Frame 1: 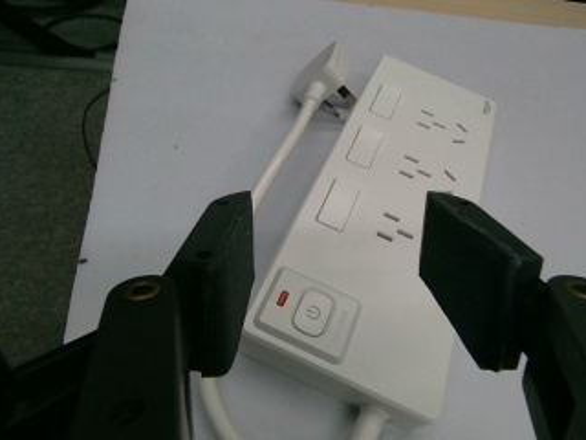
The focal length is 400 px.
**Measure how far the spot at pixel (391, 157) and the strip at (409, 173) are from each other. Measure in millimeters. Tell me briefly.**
Roughly 14mm in a straight line.

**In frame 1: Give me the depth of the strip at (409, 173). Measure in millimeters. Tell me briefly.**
About 212mm.

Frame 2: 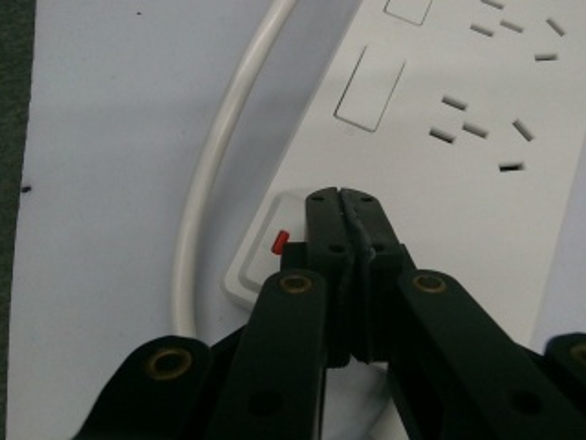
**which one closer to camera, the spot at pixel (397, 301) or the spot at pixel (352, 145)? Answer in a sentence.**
The spot at pixel (397, 301) is the nearer one.

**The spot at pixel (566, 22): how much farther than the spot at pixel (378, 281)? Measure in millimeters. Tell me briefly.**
Estimated 55mm.

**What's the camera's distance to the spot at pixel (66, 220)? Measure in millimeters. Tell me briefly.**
Somewhere near 138mm.

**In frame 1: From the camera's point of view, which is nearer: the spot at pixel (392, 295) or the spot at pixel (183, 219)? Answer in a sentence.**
Pretty sure it's the spot at pixel (392, 295).

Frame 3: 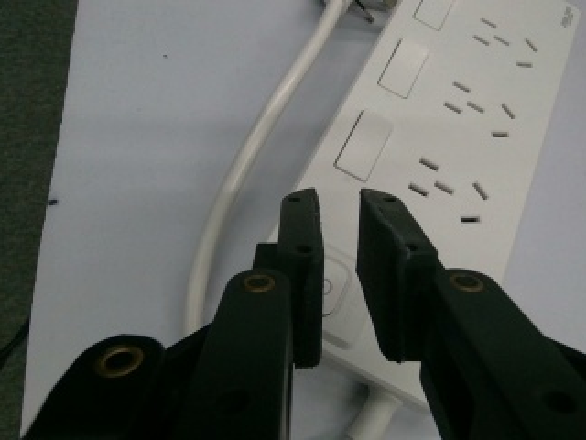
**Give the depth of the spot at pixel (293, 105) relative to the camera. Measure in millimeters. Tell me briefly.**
183mm, roughly.

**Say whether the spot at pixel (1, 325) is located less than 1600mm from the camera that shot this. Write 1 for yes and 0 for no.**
1

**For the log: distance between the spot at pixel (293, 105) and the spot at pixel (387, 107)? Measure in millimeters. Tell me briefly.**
45mm or so.

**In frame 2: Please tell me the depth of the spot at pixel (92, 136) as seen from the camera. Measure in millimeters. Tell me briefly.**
Around 146mm.

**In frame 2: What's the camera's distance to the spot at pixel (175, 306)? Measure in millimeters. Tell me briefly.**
Looks like 122mm.

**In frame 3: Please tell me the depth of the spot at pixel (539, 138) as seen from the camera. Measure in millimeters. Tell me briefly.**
About 166mm from the camera.

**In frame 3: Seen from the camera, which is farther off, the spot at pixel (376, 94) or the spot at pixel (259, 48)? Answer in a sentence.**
It would be the spot at pixel (259, 48).

